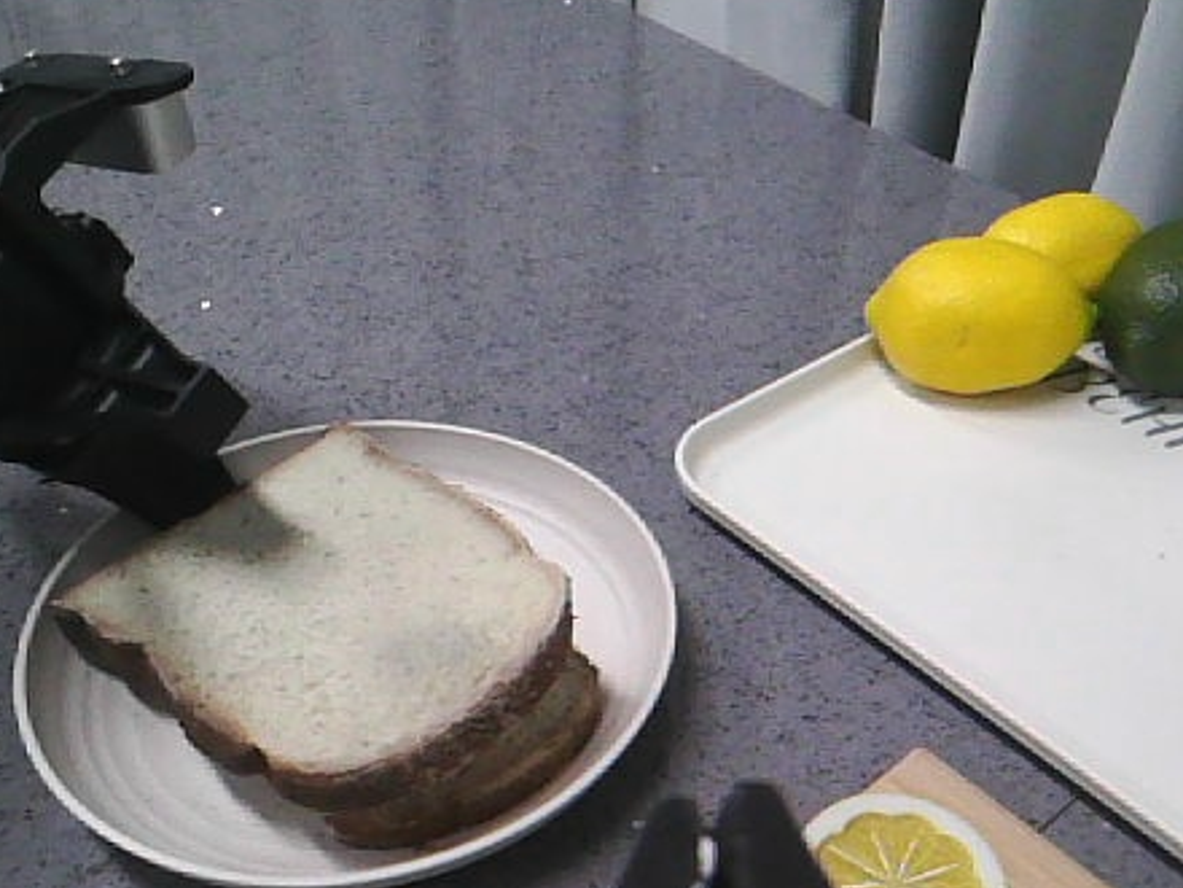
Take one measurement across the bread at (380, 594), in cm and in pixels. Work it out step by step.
Physical size ≈ 10.7 cm
Edge pixels: (238, 772), (462, 493)
Apparent size = √((462 − 238)² + (772 − 493)²) = 358 px
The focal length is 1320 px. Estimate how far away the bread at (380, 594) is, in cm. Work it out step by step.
Depth = focal length × physical size / apparent size = 1320 × 10.7 / 358 = 39.5 cm
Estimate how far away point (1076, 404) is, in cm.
56.9
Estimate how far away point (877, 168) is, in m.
0.741
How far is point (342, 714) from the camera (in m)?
0.366
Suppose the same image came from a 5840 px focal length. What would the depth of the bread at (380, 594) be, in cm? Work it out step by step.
Depth = focal length × physical size / apparent size = 5840 × 10.7 / 358 = 174.5 cm
